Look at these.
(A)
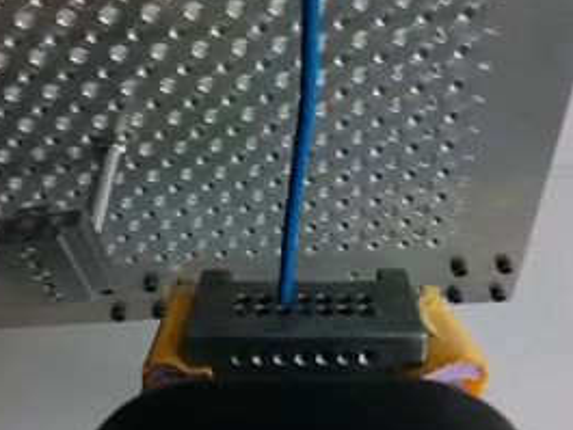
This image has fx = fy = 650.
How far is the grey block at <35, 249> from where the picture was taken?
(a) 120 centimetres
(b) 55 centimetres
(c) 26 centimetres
(c) 26 centimetres
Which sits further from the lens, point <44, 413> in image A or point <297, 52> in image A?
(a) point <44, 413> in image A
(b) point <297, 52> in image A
(a) point <44, 413> in image A
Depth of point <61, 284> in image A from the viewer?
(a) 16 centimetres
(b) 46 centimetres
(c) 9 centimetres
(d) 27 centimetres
(d) 27 centimetres
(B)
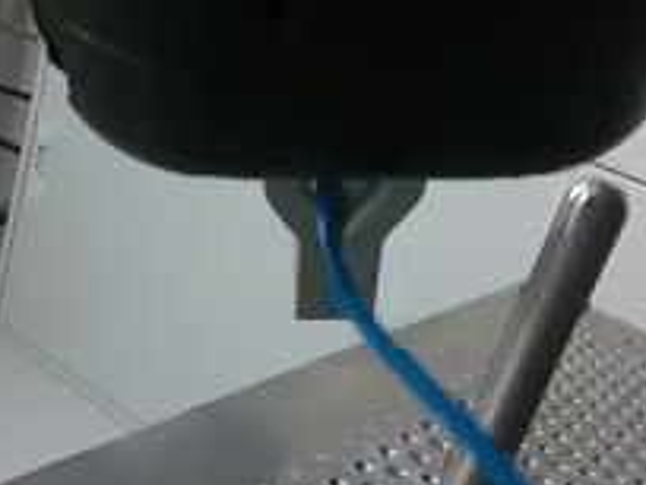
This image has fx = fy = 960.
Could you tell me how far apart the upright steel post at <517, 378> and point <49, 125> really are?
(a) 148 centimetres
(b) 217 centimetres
(a) 148 centimetres
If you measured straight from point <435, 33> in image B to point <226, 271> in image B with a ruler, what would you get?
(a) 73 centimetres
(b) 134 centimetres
(b) 134 centimetres
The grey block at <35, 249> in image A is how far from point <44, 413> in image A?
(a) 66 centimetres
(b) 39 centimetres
(a) 66 centimetres
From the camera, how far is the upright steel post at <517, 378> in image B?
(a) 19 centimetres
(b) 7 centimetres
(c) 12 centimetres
(a) 19 centimetres
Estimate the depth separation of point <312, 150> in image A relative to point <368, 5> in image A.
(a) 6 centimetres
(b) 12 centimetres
(a) 6 centimetres
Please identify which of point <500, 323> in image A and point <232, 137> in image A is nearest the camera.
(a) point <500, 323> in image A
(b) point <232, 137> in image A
(b) point <232, 137> in image A
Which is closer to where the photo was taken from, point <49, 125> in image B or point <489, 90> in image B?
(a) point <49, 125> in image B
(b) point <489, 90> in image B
(b) point <489, 90> in image B
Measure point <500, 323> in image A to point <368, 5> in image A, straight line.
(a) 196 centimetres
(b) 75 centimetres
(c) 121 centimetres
(b) 75 centimetres
